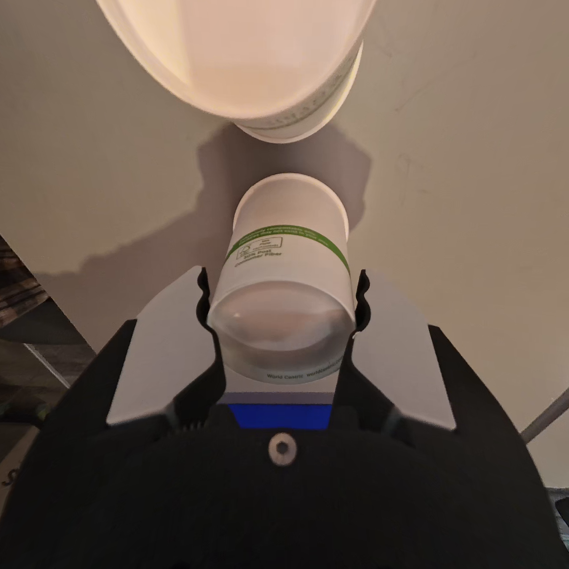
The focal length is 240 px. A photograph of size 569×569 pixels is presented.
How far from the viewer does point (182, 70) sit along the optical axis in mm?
56

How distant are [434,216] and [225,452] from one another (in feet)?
0.656

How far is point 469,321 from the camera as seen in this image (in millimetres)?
235

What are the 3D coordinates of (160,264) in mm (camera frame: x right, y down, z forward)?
(-116, -19, 222)

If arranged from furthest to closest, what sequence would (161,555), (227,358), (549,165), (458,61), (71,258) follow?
(71,258) → (549,165) → (458,61) → (227,358) → (161,555)

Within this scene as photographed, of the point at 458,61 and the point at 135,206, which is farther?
the point at 135,206

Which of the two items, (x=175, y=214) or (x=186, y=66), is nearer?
(x=186, y=66)

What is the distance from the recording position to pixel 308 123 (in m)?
0.133

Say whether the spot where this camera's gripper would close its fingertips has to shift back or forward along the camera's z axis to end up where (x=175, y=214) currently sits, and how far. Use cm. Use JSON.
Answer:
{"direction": "forward", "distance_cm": 5.0}

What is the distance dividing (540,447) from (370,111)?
0.539 meters

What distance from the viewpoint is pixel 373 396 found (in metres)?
0.064

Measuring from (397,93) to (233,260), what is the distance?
0.140m

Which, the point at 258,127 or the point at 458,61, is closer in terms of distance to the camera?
the point at 258,127

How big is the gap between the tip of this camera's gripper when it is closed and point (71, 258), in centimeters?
21.7

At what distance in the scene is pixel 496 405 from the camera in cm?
6.2

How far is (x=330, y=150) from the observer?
0.524 feet

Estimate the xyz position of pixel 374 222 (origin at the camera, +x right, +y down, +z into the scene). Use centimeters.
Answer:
(7.0, -4.8, 18.6)

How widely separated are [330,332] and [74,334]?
0.427m

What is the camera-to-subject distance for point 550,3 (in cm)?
11.6

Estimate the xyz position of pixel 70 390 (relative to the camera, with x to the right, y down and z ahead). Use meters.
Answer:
(-0.057, 0.028, 0.063)

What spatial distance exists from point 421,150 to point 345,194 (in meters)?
0.053

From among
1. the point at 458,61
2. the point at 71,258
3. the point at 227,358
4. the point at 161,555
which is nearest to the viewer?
the point at 161,555

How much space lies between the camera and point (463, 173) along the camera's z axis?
0.529 ft

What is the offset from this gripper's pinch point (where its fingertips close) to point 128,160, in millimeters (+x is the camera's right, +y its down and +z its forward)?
(-112, -80, 28)

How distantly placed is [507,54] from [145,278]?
299mm

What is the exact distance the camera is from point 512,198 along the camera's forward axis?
0.168m

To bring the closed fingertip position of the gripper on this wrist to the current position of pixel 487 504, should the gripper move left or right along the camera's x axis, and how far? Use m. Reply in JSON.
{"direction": "right", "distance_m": 0.039}
